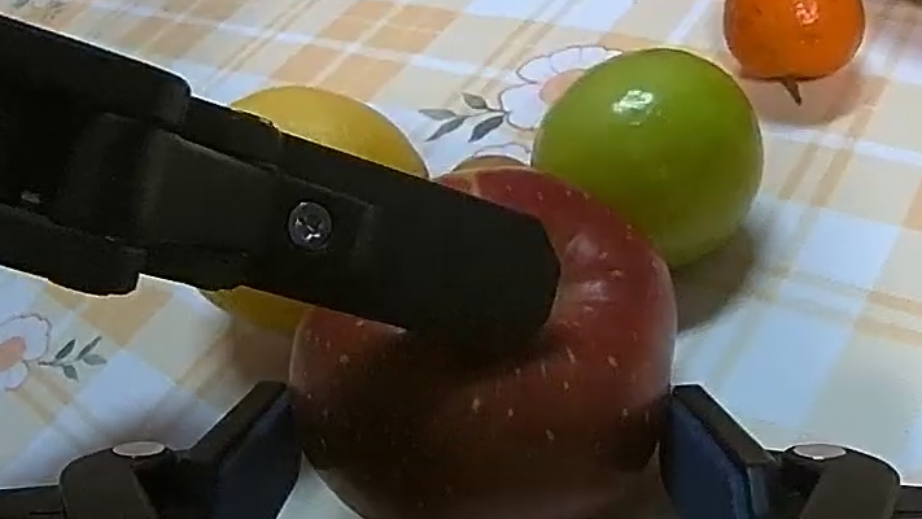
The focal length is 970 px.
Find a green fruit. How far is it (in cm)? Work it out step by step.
Pixel: (658, 130)
Edge pixels: (576, 79), (749, 206)
Size in the image = √((749 - 576)² + (206 - 79)²) = 215 px
True size ≈ 4.3 cm
Distance = focal length · true size / size in the image = 970 · 4.3 / 215 = 19.4 cm
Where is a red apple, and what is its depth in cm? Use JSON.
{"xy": [442, 446], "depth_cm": 12.0}
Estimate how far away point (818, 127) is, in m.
0.226
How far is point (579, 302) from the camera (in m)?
0.128
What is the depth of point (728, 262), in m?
0.203
